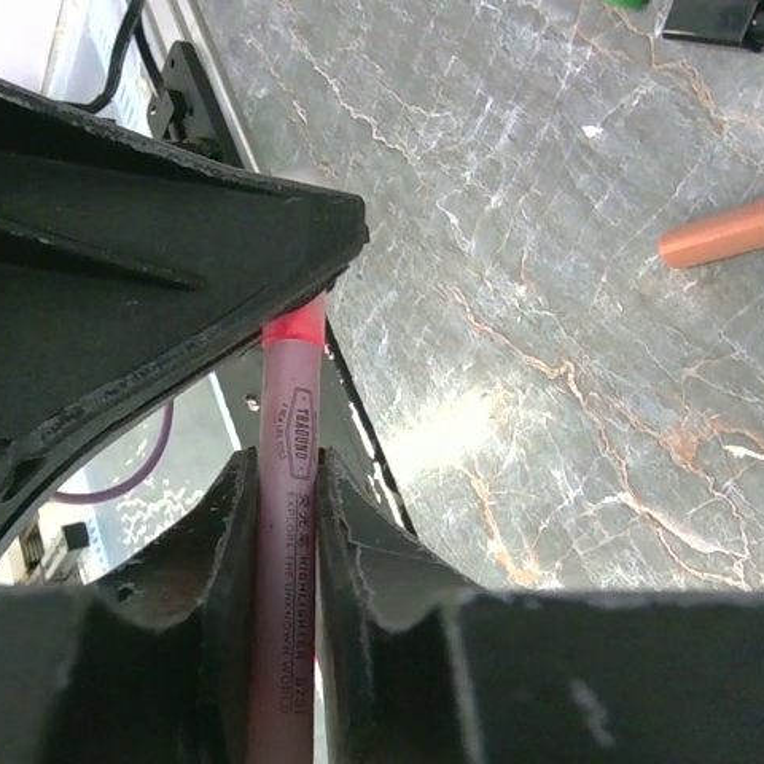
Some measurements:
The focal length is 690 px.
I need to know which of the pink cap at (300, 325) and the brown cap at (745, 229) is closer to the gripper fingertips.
The pink cap.

